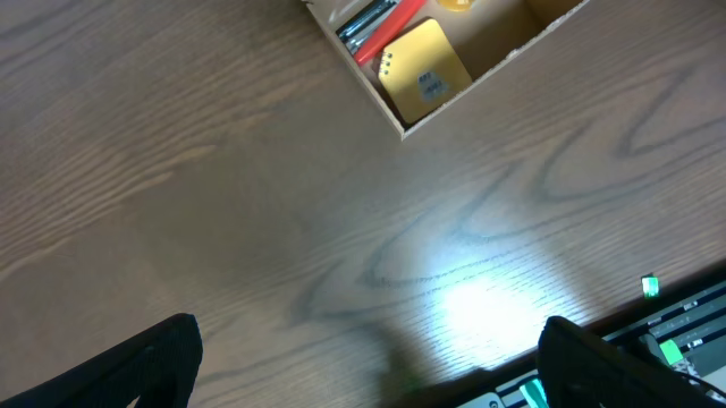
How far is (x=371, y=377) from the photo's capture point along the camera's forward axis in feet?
1.432

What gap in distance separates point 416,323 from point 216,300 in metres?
0.241

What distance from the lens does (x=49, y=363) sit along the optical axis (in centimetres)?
47.1

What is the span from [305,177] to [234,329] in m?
0.206

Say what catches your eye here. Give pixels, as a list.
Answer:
- box [498, 62]

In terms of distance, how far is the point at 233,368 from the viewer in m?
0.451

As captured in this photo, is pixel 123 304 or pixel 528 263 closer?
pixel 528 263

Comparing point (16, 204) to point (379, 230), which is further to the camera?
point (16, 204)

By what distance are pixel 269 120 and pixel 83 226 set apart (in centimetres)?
26.8

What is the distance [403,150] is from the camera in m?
0.402

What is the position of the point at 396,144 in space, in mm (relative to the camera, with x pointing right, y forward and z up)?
(33, 402, 66)

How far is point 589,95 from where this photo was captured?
14.94 inches

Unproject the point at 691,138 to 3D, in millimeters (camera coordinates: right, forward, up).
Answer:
(336, 376, 68)

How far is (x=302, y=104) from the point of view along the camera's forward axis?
40.5 centimetres

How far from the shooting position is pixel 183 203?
43.0 centimetres

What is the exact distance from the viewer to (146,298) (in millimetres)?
449

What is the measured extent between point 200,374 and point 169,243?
0.556ft
